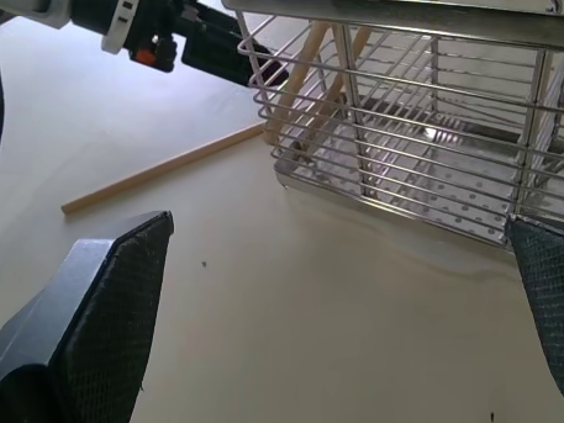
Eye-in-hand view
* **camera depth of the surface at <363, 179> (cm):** 28.0
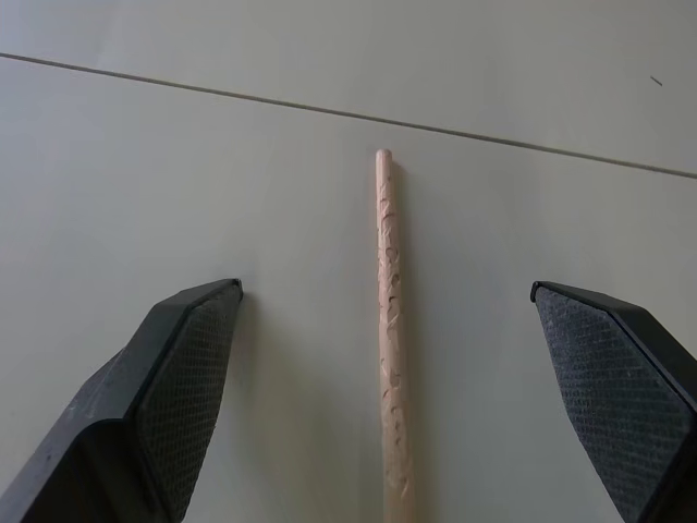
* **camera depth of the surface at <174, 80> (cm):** 13.1
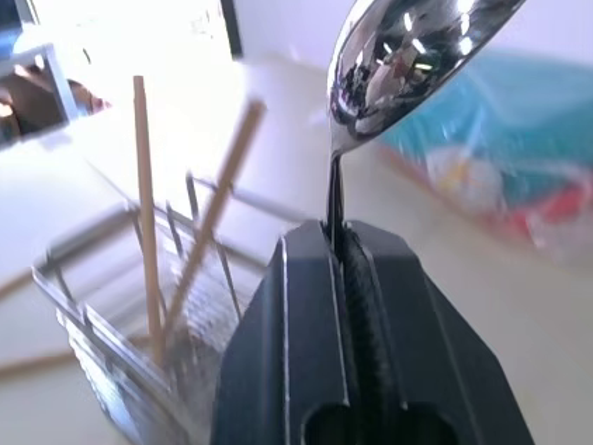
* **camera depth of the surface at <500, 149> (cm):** 47.9
